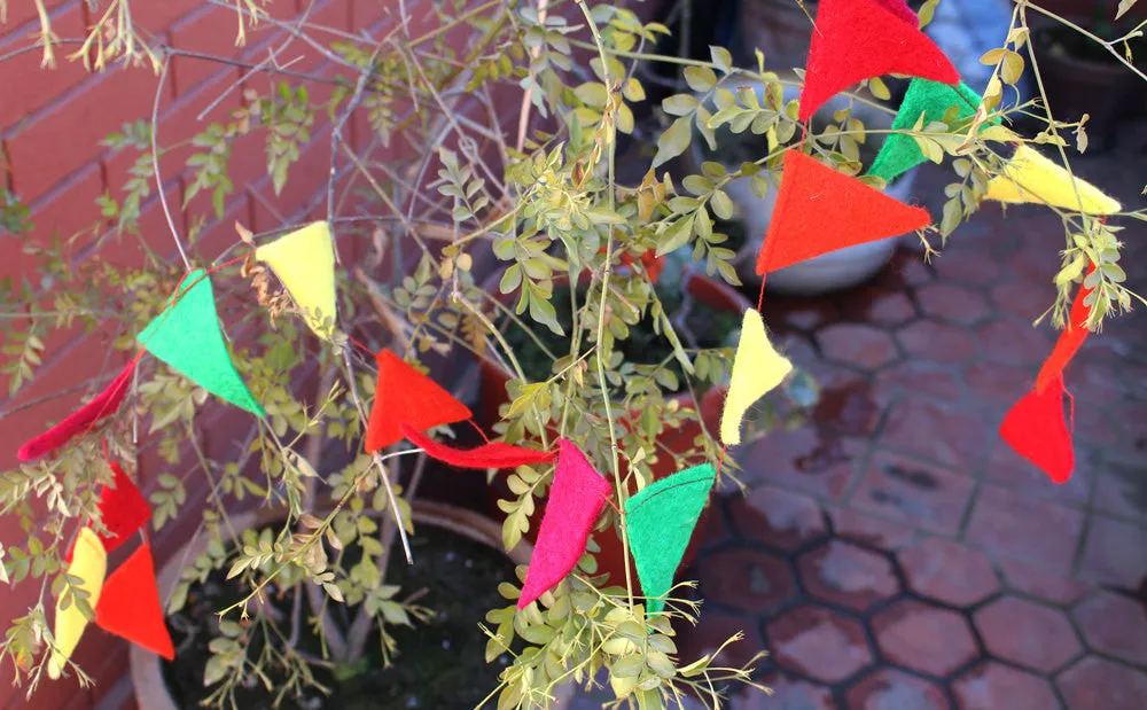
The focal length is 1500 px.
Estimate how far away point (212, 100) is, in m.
1.19
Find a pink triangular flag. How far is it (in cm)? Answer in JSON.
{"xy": [564, 522], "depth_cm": 75.6}
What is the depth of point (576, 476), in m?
0.76
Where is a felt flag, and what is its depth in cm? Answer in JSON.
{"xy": [828, 215], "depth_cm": 74.7}
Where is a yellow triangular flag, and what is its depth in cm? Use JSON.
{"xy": [72, 615], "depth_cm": 89.8}
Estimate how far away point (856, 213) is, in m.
0.75
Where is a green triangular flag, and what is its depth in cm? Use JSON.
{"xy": [665, 527], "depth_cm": 75.8}
